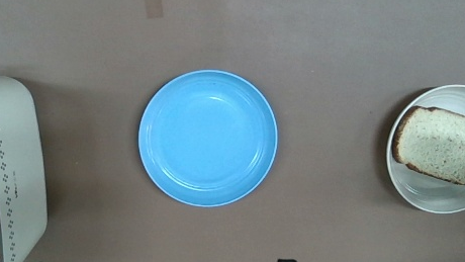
To fit around the blue plate at (208, 138), the fingers should spread 20.1 cm.
Looking at the toaster at (7, 179) and the blue plate at (208, 138), what sits nearer the lens is the toaster.
In the real scene, the toaster at (7, 179) and the blue plate at (208, 138) are separated by 27.5 cm, point to point.
